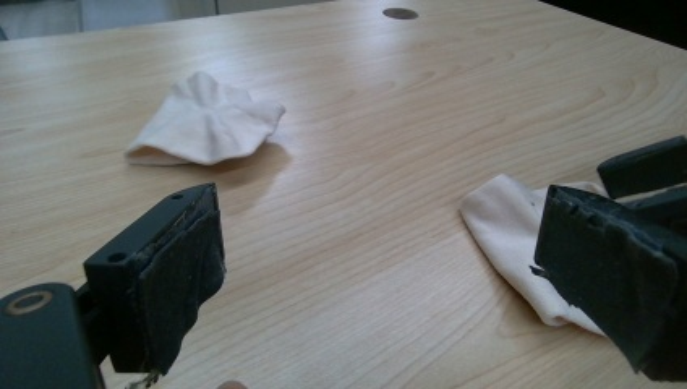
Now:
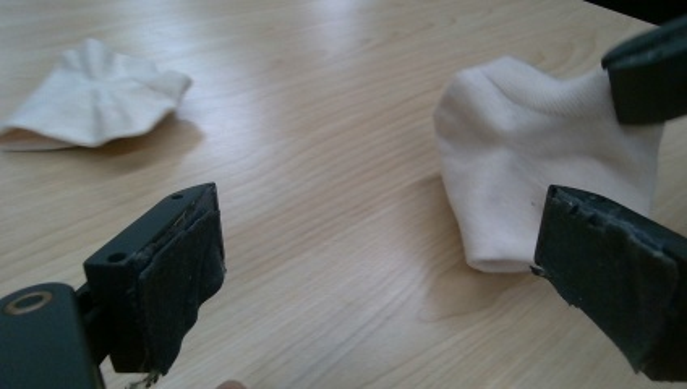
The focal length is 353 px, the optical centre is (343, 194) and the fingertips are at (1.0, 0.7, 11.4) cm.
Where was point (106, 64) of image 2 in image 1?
[212, 92]
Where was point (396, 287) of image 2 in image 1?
[475, 304]
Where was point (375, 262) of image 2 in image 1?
[456, 280]
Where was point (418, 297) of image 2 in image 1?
[497, 314]
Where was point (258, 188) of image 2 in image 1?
[345, 208]
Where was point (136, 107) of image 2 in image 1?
[240, 132]
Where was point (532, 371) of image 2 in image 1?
out of view
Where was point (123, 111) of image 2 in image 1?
[232, 134]
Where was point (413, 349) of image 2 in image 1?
[495, 360]
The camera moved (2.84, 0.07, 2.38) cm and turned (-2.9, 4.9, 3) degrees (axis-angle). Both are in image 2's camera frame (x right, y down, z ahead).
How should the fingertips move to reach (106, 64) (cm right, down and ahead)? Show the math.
Same point in image 1: (212, 92)
Lens distortion: small
With the camera's turn undone = (212, 92) rotated by (2.9, -4.9, -3) degrees = (168, 76)
Shift in x = 168 − 106 = 62 px
Pixels from centre = 168 − 343 = -175 px
Depth = (focal length × move right − pixels from centre × move ahead) ÷ shift = (353 × 2.84 − (-175) × 2.38) ÷ 62 = (1002.52 − (-416.5)) ÷ 62 = 1419.02 ÷ 62 = 22.9 cm
Right of the camera ≈ -15.6 cm
Down from the camera ≈ -8.6 cm
From the fingertips = (right, down, depth) − fingertips = (-15.6, -8.6, 22.9) − (1.0, 0.7, 11.4) = (-16.6, -9.3, 11.5) cm
Would closing now pinch that exact spot? no
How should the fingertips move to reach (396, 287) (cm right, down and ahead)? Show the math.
Same point in image 1: (475, 304)
Lens distortion: small
With the camera's turn undone = (475, 304) rotated by (2.9, -4.9, -3) degrees = (445, 276)
Shift in x = 445 − 396 = 49 px
Pixels from centre = 445 − 343 = 102 px
Depth = (focal length × move right − pixels from centre × move ahead) ÷ shift = (353 × 2.84 − 102 × 2.38) ÷ 49 = (1002.52 − 242.76) ÷ 49 = 759.76 ÷ 49 = 15.5 cm
Right of the camera = (x − centre x) × depth ÷ focal length = (396 − 343) × 15.5 ÷ 353 = 2.3 cm
Down from the camera = (y − centre y) × depth ÷ focal length = (287 − 194) × 15.5 ÷ 353 = 4.1 cm
From the fingertips = (right, down, depth) − fingertips = (2.3, 4.1, 15.5) − (1.0, 0.7, 11.4) = (1.3, 3.4, 4.1) cm
Would closing now pinch that exact spot? no
